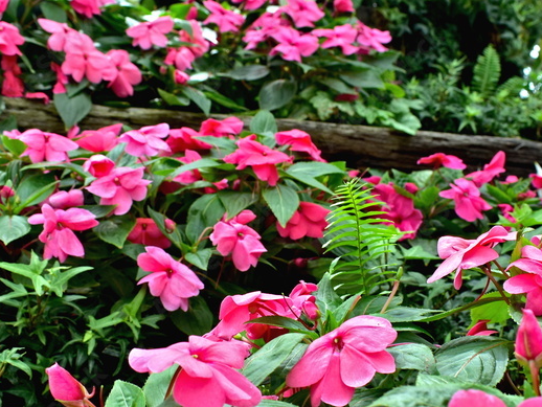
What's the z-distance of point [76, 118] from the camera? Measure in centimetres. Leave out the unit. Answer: 97.7
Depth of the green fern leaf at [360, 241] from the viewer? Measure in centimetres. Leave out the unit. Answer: 57.6
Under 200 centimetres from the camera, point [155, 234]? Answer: Yes.
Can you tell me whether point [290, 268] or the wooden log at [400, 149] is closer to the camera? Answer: point [290, 268]
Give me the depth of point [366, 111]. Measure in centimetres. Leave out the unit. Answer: 114.5
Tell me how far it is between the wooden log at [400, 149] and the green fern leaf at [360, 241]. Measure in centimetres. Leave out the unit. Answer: 60.6
